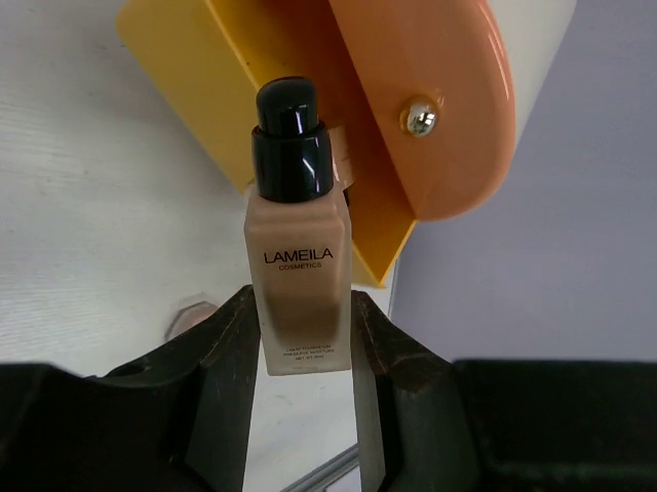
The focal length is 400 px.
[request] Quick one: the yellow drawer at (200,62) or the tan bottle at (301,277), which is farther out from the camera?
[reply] The yellow drawer.
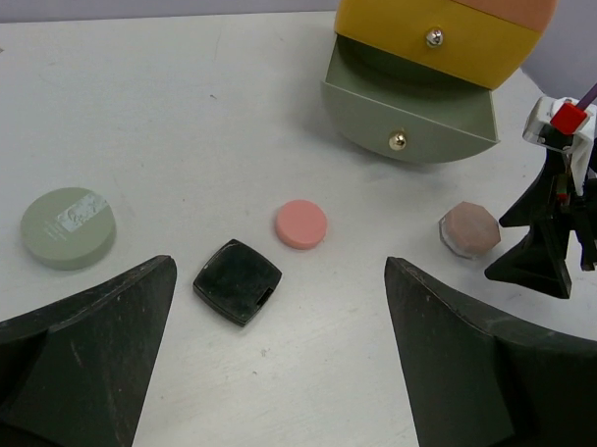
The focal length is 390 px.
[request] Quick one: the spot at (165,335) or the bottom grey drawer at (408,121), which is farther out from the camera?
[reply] The bottom grey drawer at (408,121).
